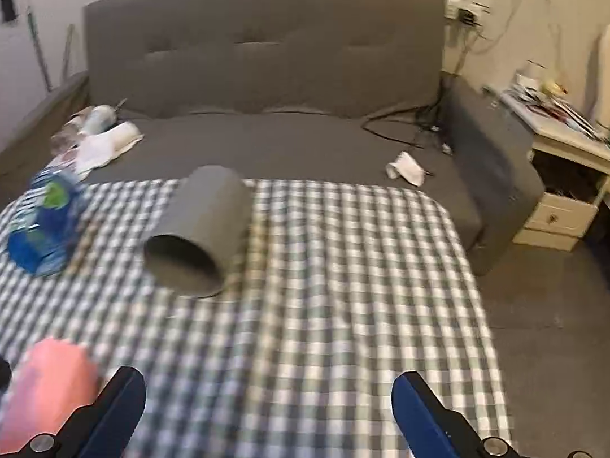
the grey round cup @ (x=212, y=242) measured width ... 6.6 cm.
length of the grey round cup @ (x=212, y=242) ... 11.3 cm.
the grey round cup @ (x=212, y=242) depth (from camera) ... 24.6 cm.
